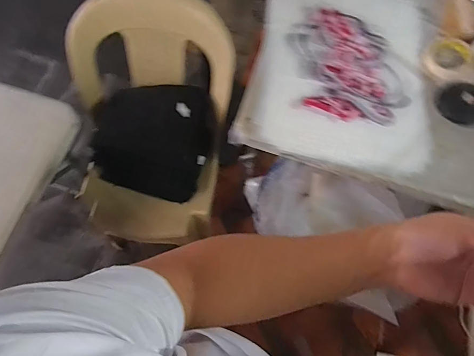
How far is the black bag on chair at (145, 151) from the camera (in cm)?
96.1
